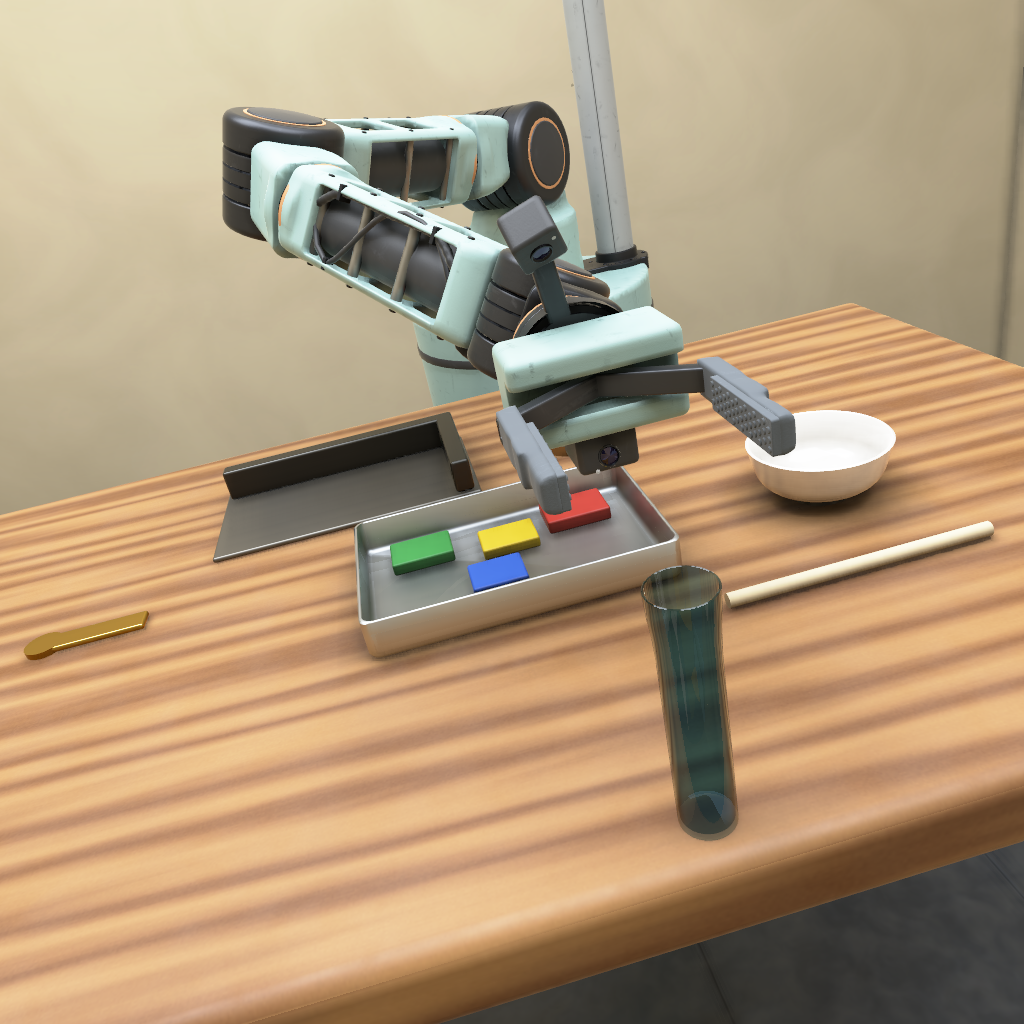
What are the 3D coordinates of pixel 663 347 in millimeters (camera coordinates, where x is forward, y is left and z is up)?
(402, -72, 78)

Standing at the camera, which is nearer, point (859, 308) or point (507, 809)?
point (507, 809)

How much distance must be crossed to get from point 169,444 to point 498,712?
6.576ft

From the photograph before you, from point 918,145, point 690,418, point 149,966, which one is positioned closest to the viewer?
point 149,966

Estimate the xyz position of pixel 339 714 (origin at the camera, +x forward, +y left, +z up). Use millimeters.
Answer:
(516, 105, -124)

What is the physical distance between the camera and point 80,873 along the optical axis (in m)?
0.441

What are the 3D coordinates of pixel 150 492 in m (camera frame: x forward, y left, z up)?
(0.907, 0.388, 0.021)

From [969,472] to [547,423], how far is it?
393 millimetres

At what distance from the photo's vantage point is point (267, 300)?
214.4 cm

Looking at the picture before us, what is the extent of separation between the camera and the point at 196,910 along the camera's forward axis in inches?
15.98

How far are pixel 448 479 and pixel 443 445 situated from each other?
1.26 inches

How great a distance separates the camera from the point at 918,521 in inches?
22.81

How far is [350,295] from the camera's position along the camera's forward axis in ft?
7.142

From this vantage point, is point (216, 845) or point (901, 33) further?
point (901, 33)

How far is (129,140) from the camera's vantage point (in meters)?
1.938

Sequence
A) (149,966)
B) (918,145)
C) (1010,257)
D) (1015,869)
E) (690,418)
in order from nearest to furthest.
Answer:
(149,966), (690,418), (1015,869), (918,145), (1010,257)

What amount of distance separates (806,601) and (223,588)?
1.467 ft

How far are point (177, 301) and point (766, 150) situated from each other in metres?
1.565

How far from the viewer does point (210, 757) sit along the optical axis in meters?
0.503

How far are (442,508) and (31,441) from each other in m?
1.921

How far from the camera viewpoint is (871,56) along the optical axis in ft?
7.111

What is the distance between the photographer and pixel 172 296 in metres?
2.098

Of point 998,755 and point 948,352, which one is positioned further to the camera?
point 948,352
